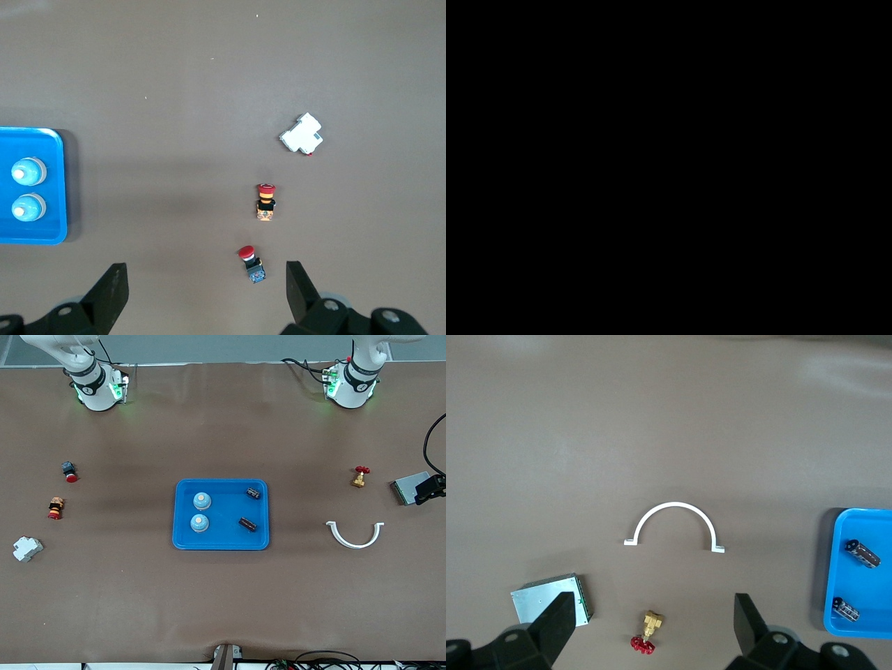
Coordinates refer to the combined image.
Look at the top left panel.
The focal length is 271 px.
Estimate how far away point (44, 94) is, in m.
0.59
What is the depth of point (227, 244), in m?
0.63
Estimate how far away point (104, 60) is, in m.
0.58
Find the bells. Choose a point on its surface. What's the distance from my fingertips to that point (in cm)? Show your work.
Where the fingertips would meet: at (206, 267), depth ≈ 16.4 cm
Bells: at (29, 171), depth ≈ 57.8 cm
Forward = object depth - fingertip depth = 57.8 - 16.4 = 41.4 cm
Right of the fingertips ≈ -41.3 cm
Down from the fingertips ≈ -5.2 cm
Total distance = sqrt(forward^2 + right^2 + down^2) = sqrt(41.4^2 + (-41.3)^2 + (-5.2)^2) = 58.7 cm
